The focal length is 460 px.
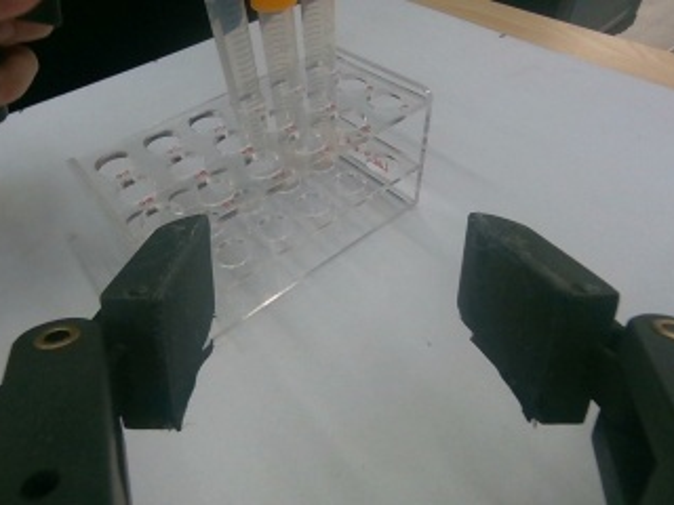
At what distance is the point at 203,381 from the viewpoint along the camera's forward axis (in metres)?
0.202

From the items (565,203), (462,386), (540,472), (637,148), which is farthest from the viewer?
(637,148)

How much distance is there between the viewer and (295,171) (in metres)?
0.191

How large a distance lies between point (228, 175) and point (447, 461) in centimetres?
14.4

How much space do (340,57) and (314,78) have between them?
2.1 centimetres

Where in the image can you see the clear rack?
(207, 198)

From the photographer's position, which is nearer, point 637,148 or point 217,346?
point 217,346

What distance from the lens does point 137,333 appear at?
69mm

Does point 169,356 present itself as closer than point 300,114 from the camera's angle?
Yes

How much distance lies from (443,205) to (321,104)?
0.315 ft

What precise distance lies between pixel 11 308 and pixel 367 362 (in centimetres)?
19.1

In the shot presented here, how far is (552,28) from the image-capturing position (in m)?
0.461

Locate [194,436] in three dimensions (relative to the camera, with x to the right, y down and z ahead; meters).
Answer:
(-0.059, 0.077, 0.186)

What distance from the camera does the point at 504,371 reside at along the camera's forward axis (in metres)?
0.092

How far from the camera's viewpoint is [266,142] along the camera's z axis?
0.205 metres

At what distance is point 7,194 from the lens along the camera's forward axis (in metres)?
0.295

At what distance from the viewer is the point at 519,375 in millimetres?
87

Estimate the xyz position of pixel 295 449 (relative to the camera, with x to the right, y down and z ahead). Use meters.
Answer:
(-0.017, 0.079, 0.182)
